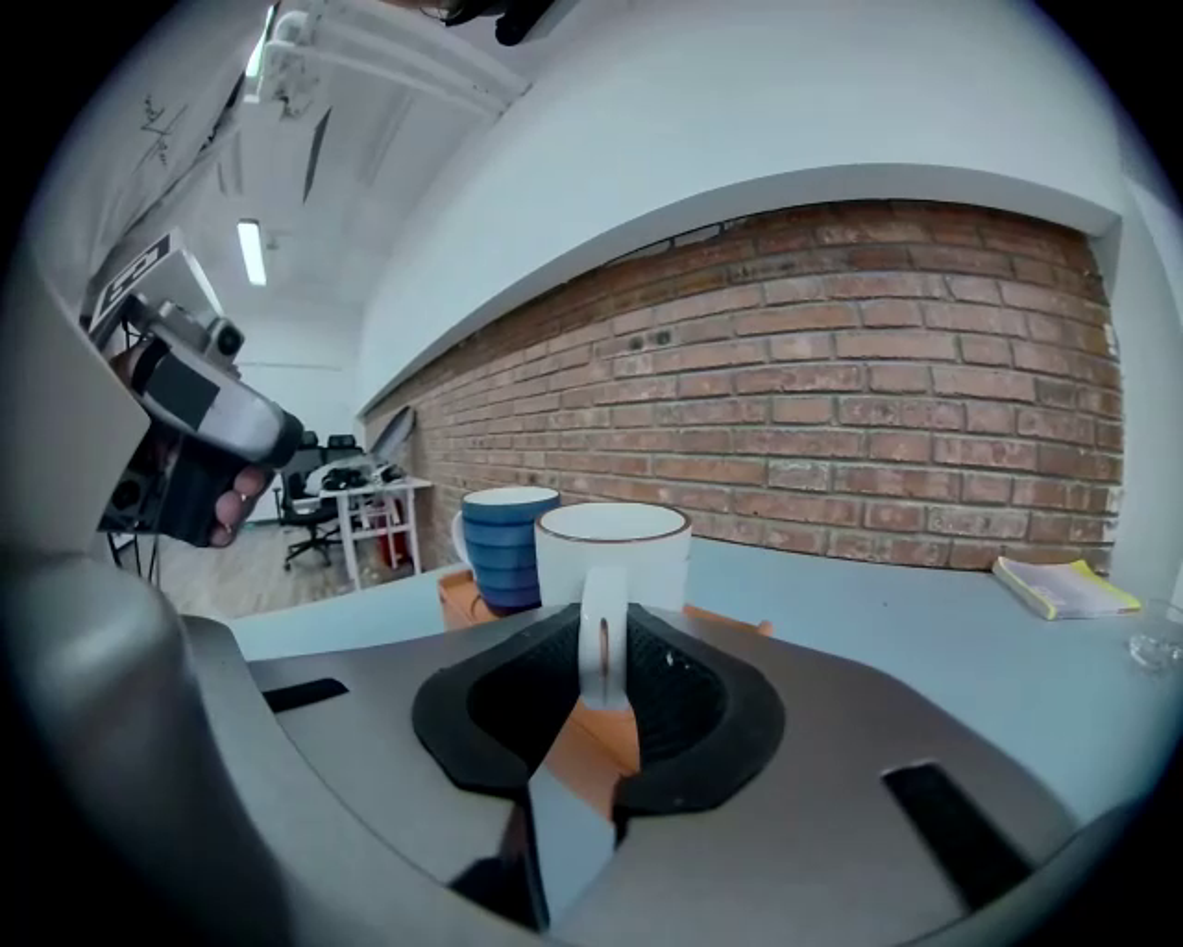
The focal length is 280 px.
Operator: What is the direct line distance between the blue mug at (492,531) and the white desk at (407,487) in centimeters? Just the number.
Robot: 151.0
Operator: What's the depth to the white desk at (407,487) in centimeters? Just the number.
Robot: 133.2
